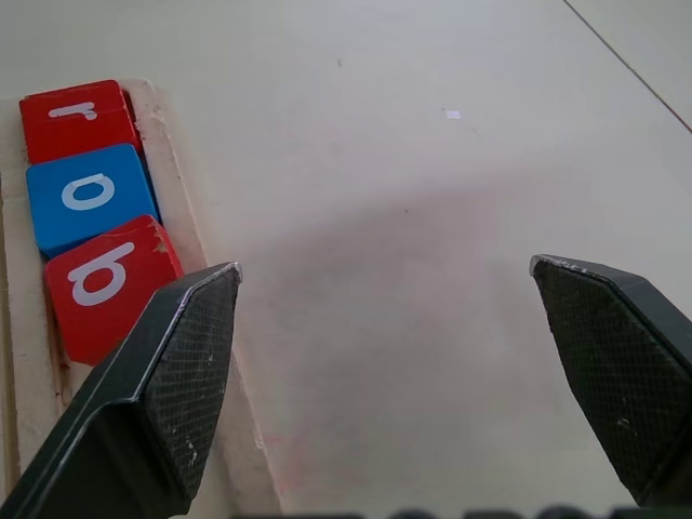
Check: the spot at (287,356) nearer than 8 cm to camera?

No

How far is the spot at (404,149) from me, looking through this camera? Roughly is fine.

The depth of the spot at (404,149) is 16 cm.

If you measured from the camera, would the spot at (657,406) or the spot at (377,304) be closer?

In this photo, of the spot at (657,406) and the spot at (377,304), the one closer to the camera is the spot at (657,406).

